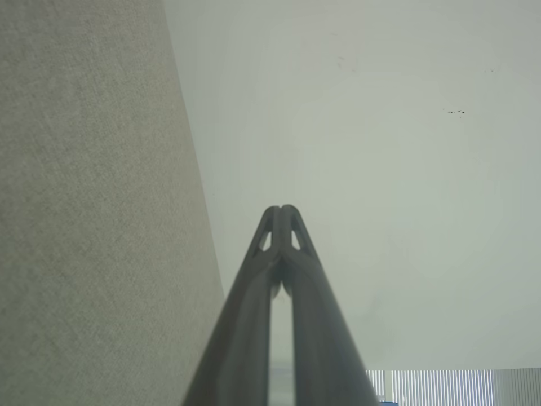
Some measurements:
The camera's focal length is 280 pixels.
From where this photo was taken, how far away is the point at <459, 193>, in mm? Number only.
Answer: 606
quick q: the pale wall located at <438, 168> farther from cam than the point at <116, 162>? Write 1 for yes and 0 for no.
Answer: 1
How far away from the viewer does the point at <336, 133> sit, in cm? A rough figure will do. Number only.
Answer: 58
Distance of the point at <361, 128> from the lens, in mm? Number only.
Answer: 570
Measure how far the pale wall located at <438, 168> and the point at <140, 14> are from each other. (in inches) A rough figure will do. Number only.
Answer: 24
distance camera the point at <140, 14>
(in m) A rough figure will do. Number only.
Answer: 0.24
